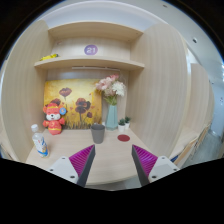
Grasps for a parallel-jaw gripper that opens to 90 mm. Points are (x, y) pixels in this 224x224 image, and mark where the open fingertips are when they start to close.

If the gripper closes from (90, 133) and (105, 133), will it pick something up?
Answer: Yes

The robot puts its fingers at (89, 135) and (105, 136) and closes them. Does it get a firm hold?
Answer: No

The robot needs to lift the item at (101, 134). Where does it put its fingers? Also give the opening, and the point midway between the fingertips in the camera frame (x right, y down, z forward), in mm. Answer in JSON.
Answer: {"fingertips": [[90, 133], [105, 133]], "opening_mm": 90, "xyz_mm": [-83, 128, 493]}

